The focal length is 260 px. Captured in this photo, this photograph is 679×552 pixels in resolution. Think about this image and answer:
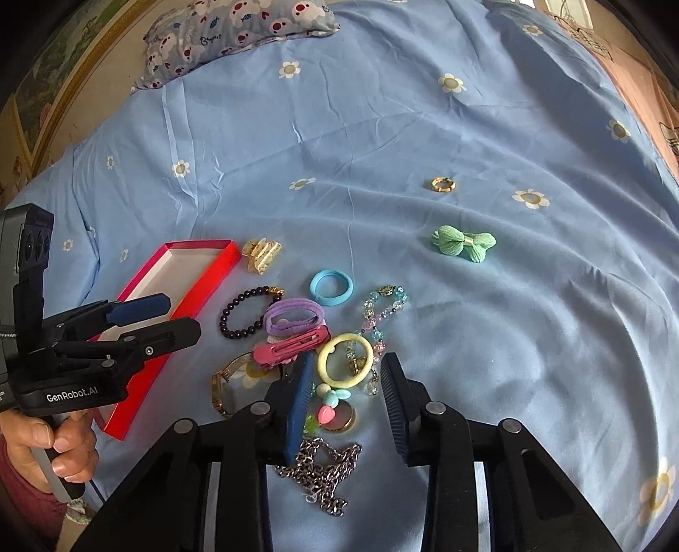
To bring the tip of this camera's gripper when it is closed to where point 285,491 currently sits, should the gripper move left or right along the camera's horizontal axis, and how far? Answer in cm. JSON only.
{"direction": "left", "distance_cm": 3.5}

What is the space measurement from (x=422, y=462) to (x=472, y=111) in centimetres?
48.2

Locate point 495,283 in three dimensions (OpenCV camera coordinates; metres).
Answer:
(0.112, -0.006, 0.171)

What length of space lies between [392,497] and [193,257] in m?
0.410

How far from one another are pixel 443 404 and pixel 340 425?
0.270 ft

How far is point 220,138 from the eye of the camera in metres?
0.454

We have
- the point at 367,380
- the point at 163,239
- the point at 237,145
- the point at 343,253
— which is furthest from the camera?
the point at 163,239

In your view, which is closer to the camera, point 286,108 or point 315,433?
point 315,433

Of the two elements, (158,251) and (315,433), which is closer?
(315,433)

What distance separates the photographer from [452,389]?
13.4cm

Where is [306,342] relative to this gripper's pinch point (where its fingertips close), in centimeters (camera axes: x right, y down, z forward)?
(-2.9, 0.0, 5.7)

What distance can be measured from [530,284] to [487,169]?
220 mm

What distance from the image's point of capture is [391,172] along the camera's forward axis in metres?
0.338

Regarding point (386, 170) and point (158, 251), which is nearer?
point (386, 170)

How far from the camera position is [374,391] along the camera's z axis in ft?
0.500

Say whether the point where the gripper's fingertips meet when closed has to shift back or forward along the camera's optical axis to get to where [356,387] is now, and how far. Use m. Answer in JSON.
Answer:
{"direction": "forward", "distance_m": 0.029}

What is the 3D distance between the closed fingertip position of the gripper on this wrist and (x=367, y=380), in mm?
39

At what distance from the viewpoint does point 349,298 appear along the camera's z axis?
0.213 metres

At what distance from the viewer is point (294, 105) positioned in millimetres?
419

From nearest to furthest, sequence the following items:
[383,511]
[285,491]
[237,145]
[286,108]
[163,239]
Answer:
[383,511] < [285,491] < [286,108] < [237,145] < [163,239]

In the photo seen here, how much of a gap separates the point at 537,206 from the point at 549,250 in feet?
0.303

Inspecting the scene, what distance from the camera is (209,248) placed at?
346 mm

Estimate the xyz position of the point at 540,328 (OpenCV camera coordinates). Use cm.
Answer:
(13.0, 2.5, 13.7)

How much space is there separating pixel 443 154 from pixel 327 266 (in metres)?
0.261

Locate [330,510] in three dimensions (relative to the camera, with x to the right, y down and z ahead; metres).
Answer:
(-0.007, 0.116, 0.102)

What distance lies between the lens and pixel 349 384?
0.156m

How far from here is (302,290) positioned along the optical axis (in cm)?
23.7
